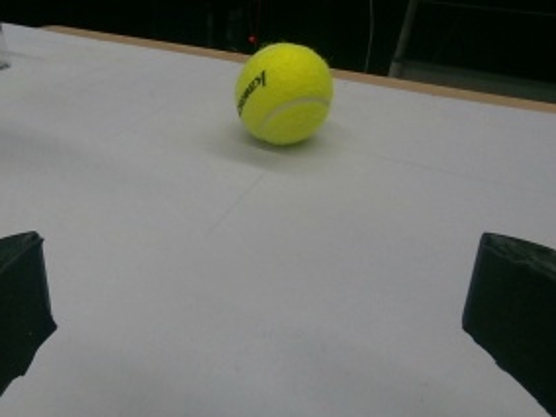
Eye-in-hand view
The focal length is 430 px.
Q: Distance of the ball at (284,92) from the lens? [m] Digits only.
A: 0.258
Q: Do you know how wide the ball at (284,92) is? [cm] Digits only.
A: 6.0
